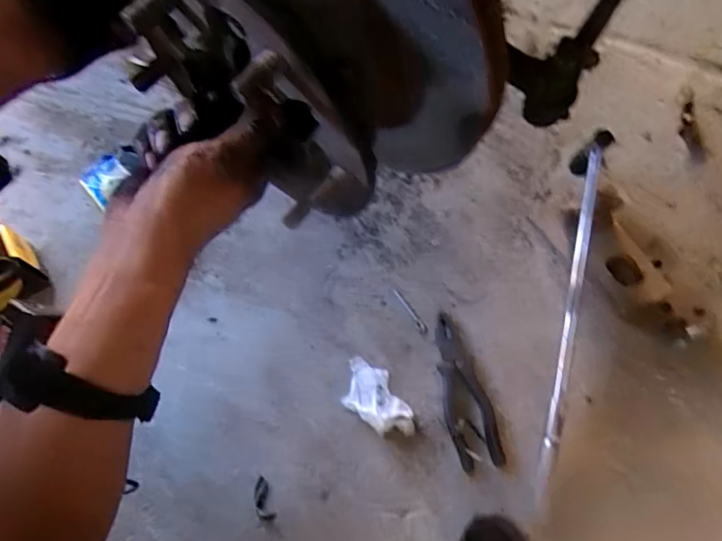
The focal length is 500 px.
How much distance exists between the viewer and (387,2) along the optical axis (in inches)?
13.52

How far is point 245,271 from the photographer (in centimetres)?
69.2

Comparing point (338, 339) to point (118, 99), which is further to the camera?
point (118, 99)

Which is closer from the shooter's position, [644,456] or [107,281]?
[107,281]

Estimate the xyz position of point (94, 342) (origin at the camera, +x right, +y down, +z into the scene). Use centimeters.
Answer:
(-15.8, 4.4, 31.4)

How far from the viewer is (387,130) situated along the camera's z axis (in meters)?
0.423

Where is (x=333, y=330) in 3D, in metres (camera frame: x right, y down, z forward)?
(-0.034, 0.078, 0.644)

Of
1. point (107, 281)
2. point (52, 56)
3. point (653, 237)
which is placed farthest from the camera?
point (653, 237)

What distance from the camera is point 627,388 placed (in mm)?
586

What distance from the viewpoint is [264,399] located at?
2.020 feet

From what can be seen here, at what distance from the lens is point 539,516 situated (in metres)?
0.521

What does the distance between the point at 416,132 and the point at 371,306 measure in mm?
292

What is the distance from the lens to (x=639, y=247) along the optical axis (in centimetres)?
63.2

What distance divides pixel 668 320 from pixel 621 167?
24.7 cm

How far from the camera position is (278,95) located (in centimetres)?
31.8

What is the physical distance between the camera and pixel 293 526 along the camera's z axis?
54.8cm

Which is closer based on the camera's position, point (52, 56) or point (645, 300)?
point (52, 56)

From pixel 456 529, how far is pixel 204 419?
1.056 ft

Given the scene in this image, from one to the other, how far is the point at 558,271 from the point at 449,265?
0.485ft

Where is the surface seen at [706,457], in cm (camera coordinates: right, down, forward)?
(40.2, 21.8, 53.7)

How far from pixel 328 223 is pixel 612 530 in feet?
1.713

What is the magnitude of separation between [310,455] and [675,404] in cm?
44.4

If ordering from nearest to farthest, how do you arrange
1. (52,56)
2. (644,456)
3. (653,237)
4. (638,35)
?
(52,56) → (644,456) → (653,237) → (638,35)
